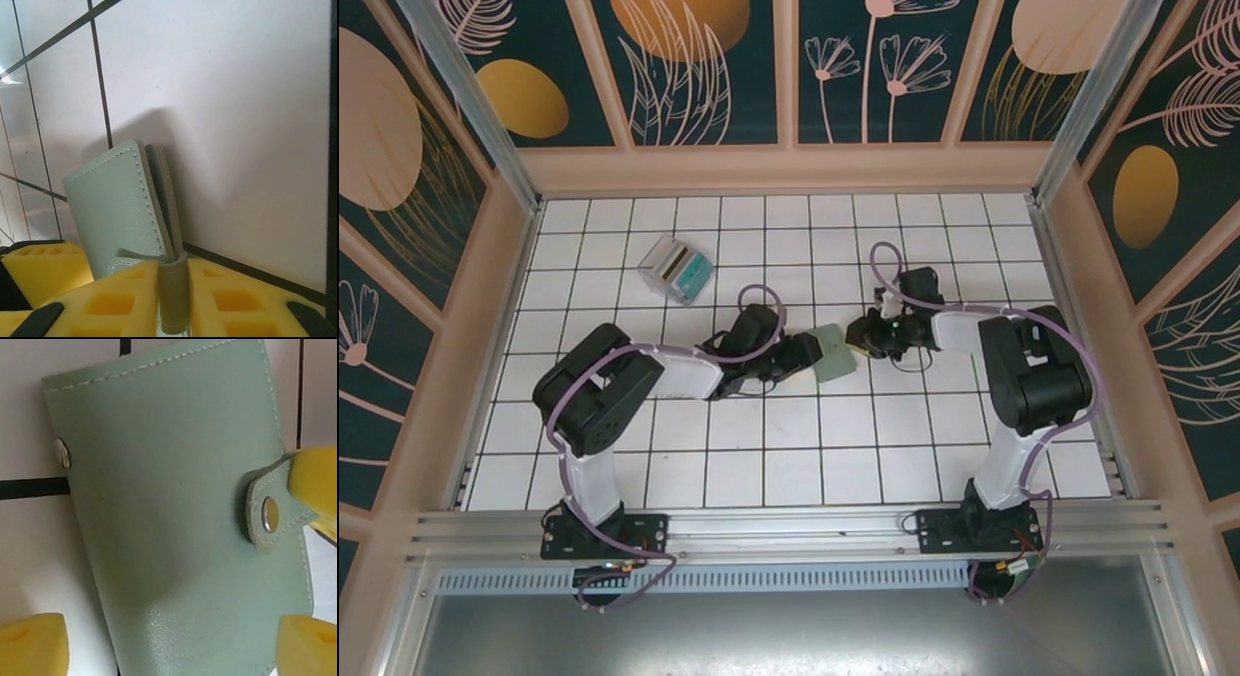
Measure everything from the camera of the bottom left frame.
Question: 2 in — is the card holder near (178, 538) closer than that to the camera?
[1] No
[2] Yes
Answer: 1

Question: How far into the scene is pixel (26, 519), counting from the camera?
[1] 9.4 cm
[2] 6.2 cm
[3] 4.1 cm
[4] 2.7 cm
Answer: 1

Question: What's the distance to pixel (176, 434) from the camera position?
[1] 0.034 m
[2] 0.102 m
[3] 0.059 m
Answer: 2

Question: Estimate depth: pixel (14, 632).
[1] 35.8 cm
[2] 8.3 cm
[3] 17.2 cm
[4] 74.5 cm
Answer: 2

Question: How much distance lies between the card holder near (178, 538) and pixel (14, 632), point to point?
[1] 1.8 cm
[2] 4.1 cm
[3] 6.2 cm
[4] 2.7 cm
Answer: 2

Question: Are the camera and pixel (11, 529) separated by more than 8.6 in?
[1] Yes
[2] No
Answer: 2

